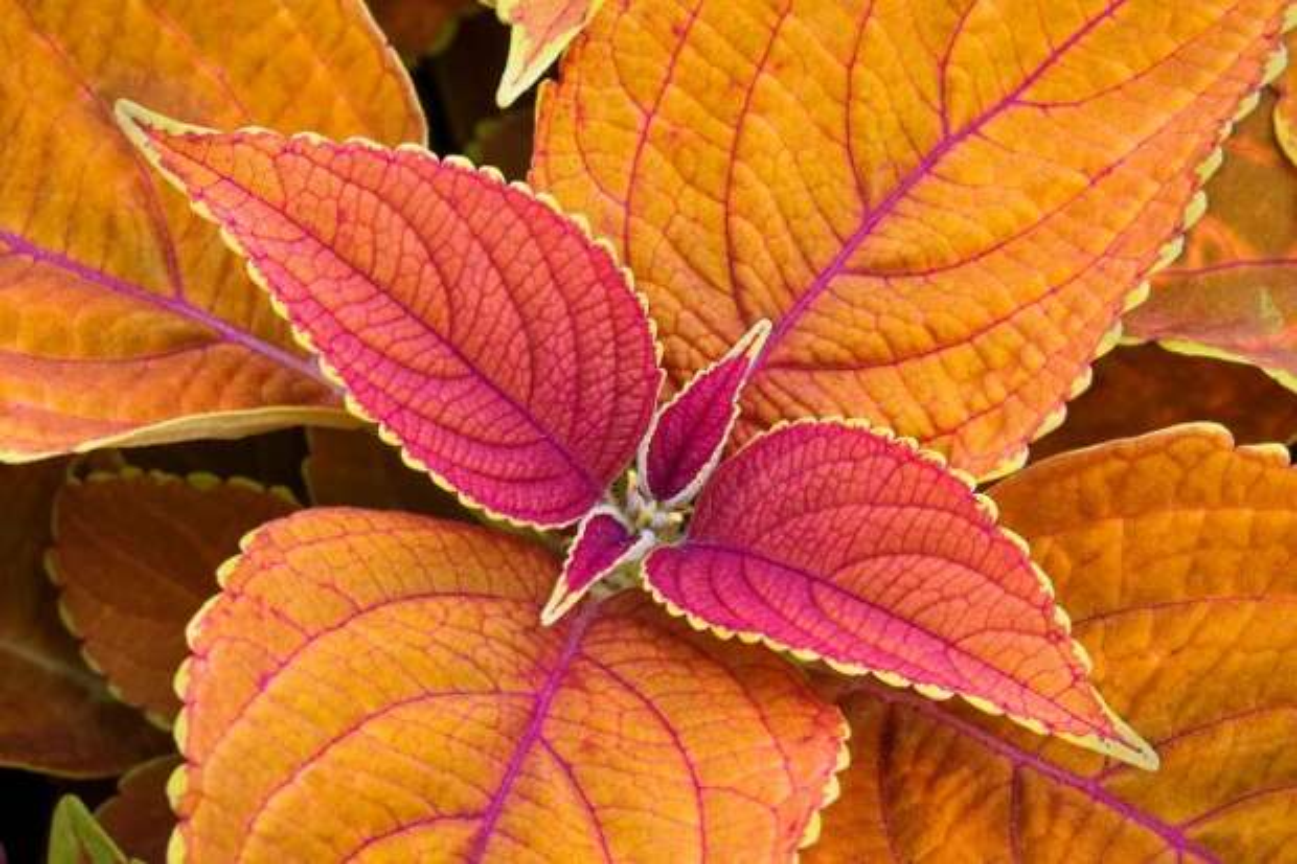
Let me know the depth of the central leaf rosette at (580, 413). A rough figure will do. Reply in plain English. -> The camera's distance to the central leaf rosette at (580, 413) comes out to 0.25m.
Work out how long the young leaf at (438, 304) is. A rough figure will do. Reply in plain English. -> The span of the young leaf at (438, 304) along its longest direction is 0.06m.
Guess the length of the central leaf rosette at (580, 413). A rough figure will do. Reply in plain English. -> The longest measurement of the central leaf rosette at (580, 413) is around 0.11m.
camera to the magenta leaf at (883, 578) distance pls
A rough figure will do. Reply in plain English. -> The magenta leaf at (883, 578) appears at a camera distance of 0.24m.
